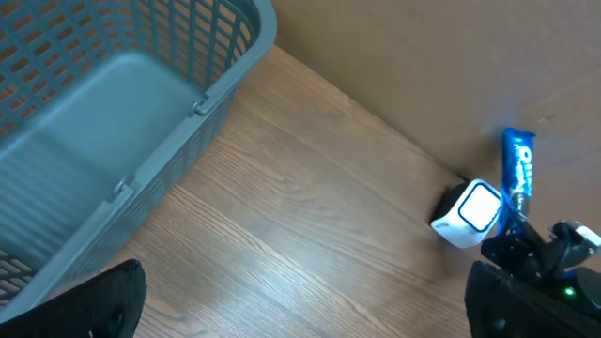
<question>Pick the grey plastic basket seen at (124, 70) as your reference: is the blue packet to the left or to the right in the frame?</question>
<answer>Right.</answer>
<question>On screen, relative to the grey plastic basket seen at (124, 70), is the blue packet up or down?</question>
<answer>Down.</answer>
